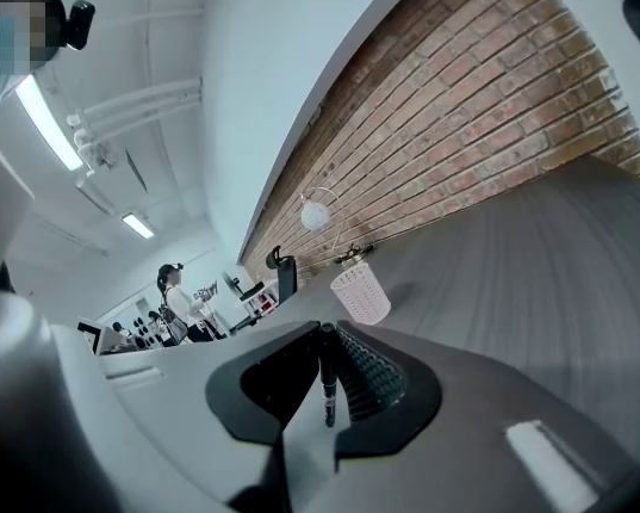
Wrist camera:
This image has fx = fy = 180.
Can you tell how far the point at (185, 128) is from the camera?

166.8 centimeters

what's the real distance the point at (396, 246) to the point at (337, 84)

70.4 centimeters

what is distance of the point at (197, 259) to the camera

395.3 centimeters

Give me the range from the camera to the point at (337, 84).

53.3 centimeters

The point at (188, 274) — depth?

384.0 centimeters

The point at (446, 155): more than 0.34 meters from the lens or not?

Yep

